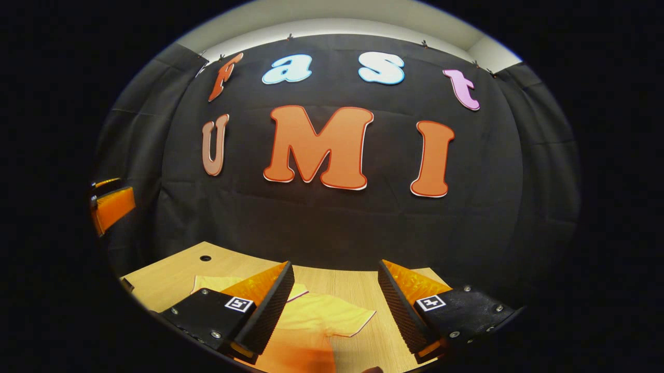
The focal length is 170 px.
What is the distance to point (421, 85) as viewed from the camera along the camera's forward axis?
0.458 metres

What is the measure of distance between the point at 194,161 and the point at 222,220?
335 mm

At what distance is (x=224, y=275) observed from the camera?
40.8 cm

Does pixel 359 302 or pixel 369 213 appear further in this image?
pixel 369 213

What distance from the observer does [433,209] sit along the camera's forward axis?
20.47 inches

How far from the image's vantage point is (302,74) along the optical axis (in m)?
0.486

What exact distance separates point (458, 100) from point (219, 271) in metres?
1.202

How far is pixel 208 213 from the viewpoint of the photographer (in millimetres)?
596

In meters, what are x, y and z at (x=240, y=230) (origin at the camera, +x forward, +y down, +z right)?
(0.593, 0.188, -0.377)

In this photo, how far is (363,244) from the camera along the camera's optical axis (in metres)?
0.560

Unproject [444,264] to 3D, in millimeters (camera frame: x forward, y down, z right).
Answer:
(545, 374, 496)

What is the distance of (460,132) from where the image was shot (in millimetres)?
470

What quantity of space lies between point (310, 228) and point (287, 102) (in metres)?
0.521

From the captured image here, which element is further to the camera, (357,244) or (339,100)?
(357,244)

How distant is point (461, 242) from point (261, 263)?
0.839 m

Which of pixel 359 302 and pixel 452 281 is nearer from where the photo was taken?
pixel 359 302

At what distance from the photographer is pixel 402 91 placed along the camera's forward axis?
47.0cm
